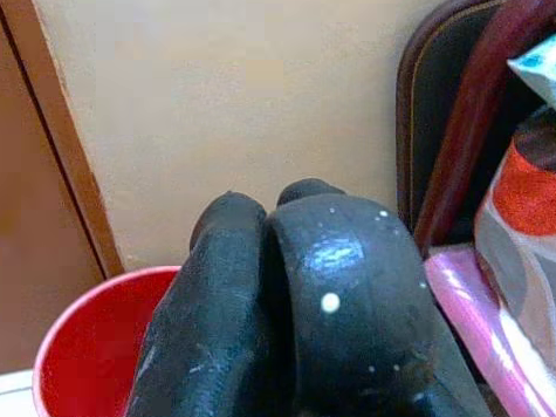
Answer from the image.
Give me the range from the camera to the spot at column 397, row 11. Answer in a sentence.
The distance between the lens and the spot at column 397, row 11 is 554 millimetres.
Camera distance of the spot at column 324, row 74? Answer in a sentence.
Looking through the camera, the spot at column 324, row 74 is about 591 millimetres away.
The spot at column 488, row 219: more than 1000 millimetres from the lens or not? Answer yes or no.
No
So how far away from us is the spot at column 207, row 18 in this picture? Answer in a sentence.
The photo places the spot at column 207, row 18 at a depth of 515 millimetres.
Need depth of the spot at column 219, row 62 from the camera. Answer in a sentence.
From the look of it, the spot at column 219, row 62 is 553 millimetres from the camera.
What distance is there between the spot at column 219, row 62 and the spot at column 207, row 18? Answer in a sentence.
The vector from the spot at column 219, row 62 to the spot at column 207, row 18 has a length of 55 millimetres.
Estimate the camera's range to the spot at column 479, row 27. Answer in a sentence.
The spot at column 479, row 27 has a depth from the camera of 533 millimetres.
